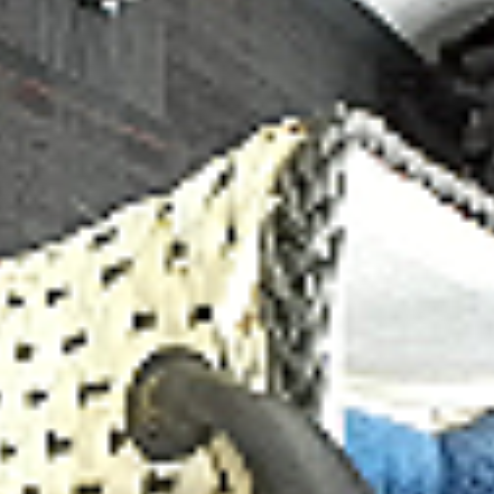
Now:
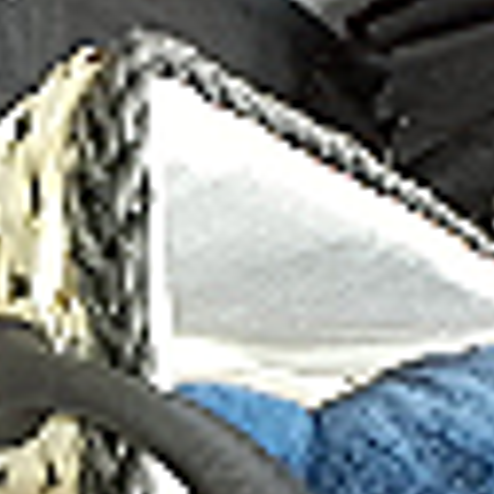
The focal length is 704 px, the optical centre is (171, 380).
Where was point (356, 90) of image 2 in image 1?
[442, 118]
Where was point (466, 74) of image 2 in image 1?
out of view
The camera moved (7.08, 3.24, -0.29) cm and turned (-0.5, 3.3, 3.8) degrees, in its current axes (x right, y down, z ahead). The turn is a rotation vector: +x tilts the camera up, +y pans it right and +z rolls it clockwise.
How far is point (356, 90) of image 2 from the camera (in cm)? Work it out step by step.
Match in image 1: (442, 118)
Lens distortion: small
Without the rotation = (442, 118) rotated by (0.5, -3.3, -3.8) degrees = (380, 100)
Disparity in x = 380 − 356 = 24 px
Pixels from centre = 380 − 171 = 209 px
Depth = (focal length × move right − pixels from centre × move ahead) / disparity = (704 × 7.08 − 209 × (-0.29)) / 24 = (4984.32 − (-60.61)) / 24 = 5044.93 / 24 = 210.2 cm
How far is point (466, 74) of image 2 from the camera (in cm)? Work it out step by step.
Match in image 1: out of view, so can't triangulate
Depth by eye ≈ 147.8 cm
